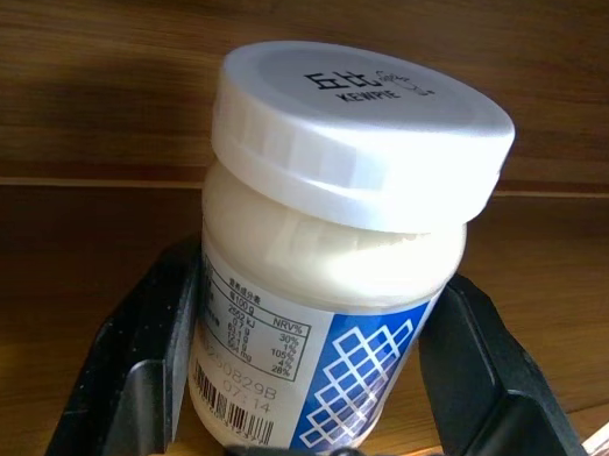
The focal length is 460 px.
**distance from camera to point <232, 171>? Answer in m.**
About 0.069 meters.

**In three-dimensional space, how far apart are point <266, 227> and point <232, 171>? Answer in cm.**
Looks like 1.0 centimeters.

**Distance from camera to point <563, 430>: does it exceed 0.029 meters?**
Yes

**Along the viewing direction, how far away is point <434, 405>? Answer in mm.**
About 97 millimeters from the camera.

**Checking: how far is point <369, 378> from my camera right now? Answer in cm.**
Point <369, 378> sits about 9.0 centimeters away.

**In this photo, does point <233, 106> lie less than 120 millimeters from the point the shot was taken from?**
Yes

